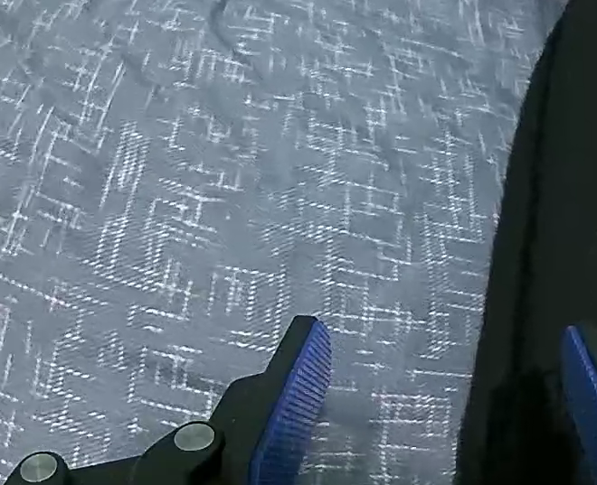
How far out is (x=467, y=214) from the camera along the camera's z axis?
193 millimetres

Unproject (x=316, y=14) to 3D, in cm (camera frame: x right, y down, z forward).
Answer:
(0.5, -9.7, 22.6)

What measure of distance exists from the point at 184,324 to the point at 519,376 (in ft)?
0.316

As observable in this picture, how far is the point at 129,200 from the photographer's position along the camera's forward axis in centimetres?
16.9

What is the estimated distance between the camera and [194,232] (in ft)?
0.556

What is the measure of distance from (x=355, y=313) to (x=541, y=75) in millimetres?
142

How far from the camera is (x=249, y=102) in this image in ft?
0.640

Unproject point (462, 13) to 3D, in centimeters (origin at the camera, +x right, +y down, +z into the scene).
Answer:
(8.0, -11.6, 25.4)

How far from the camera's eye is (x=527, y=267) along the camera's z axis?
16.5cm

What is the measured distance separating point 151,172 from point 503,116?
0.147 m

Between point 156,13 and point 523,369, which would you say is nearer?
point 523,369

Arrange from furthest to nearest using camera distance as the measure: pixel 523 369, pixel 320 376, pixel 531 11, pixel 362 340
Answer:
1. pixel 531 11
2. pixel 362 340
3. pixel 523 369
4. pixel 320 376

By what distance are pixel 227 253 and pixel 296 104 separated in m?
0.065

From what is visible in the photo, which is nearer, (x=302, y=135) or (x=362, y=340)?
(x=362, y=340)

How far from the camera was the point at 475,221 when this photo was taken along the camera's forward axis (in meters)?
0.193

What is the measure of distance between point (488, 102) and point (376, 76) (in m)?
0.052

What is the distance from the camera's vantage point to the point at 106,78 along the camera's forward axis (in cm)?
18.5

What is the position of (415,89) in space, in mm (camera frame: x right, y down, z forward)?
(47, -62, 217)

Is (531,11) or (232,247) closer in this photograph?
(232,247)

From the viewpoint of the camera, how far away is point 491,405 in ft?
0.496

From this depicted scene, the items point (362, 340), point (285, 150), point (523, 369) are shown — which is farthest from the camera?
point (285, 150)

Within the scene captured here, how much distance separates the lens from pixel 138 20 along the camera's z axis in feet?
0.660

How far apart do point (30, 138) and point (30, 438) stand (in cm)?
9.2
